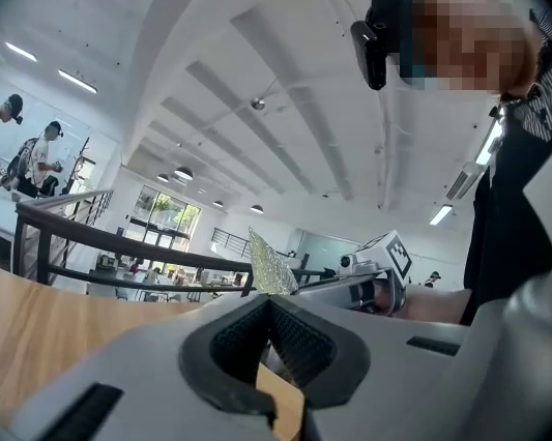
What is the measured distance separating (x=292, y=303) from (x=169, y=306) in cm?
81.4

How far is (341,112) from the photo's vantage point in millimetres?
2209

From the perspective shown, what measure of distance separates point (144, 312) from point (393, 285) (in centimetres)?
82.3

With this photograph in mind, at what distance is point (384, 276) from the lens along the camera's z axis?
0.191 metres

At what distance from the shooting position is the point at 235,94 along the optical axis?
2341 mm

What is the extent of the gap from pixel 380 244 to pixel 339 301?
4.64 inches

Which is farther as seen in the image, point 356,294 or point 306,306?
point 356,294

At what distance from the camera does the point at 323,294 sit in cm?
15.6

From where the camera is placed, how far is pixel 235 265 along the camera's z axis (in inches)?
47.93

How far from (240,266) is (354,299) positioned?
3.960 ft

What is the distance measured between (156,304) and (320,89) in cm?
300.7

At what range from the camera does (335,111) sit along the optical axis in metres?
2.237

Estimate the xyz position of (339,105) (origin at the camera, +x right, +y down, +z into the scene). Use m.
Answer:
(1.020, -1.846, 2.088)

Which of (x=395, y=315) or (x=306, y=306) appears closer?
(x=306, y=306)

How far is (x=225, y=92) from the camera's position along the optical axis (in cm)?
230.9

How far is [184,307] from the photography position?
0.653 meters

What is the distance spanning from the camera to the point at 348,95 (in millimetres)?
1867

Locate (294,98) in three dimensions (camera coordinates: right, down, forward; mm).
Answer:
(324, -2031, 2226)

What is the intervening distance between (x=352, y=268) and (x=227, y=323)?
0.706ft

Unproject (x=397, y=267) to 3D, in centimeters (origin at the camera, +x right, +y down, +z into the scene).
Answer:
(18.1, 7.0, 19.6)
